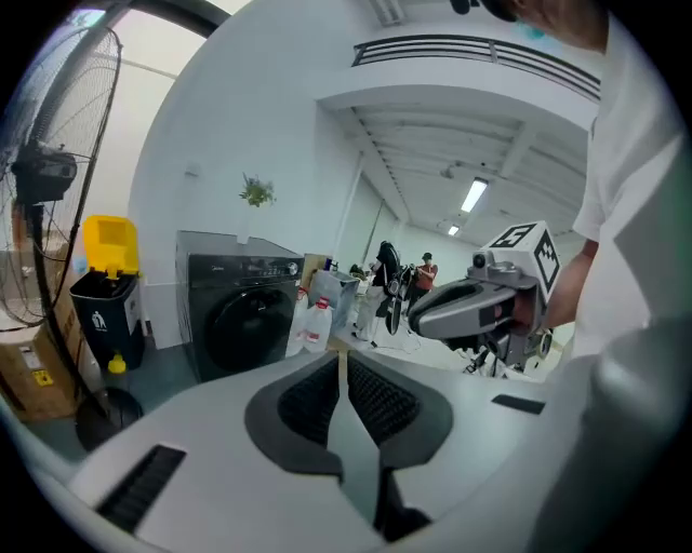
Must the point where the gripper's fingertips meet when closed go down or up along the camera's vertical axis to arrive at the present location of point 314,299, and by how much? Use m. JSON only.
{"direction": "down", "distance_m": 0.304}

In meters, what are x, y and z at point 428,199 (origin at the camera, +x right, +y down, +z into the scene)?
(1.975, -1.748, 3.396)

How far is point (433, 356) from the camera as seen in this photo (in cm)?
217.4

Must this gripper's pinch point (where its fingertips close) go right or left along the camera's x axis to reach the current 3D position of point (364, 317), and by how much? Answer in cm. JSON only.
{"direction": "right", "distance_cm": 26.7}

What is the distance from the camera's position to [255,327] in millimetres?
733

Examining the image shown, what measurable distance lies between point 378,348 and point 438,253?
151.46 inches

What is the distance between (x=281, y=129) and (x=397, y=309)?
2218 millimetres

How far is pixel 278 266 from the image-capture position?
2.438ft

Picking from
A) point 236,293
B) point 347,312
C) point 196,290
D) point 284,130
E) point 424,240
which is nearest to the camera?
point 196,290

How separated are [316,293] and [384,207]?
3.076 meters

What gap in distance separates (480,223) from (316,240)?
381.9cm

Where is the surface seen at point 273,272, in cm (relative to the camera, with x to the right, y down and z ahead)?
(-33.6, -0.3, 72.7)

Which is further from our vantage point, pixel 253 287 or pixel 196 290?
pixel 253 287

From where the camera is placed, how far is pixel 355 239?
330.4 centimetres

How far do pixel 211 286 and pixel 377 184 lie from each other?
3466 mm

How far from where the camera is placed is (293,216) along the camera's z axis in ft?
5.258

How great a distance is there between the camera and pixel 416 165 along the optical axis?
230.1 centimetres

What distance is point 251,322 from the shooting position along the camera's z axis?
0.702m

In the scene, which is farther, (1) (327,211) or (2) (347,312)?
(2) (347,312)

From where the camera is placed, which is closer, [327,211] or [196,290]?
[196,290]

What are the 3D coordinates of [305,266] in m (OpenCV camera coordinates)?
(-0.496, -0.089, 2.016)

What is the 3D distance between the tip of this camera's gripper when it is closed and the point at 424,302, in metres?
0.099

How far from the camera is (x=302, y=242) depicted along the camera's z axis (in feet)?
6.051

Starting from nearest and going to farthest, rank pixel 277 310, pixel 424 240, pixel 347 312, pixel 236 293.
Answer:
pixel 236 293
pixel 277 310
pixel 347 312
pixel 424 240

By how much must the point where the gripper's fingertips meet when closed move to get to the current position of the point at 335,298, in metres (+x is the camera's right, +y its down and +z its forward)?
(-0.119, 0.259, 1.868)

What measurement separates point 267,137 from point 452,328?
1637 millimetres

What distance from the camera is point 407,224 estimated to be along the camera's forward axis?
500.7cm
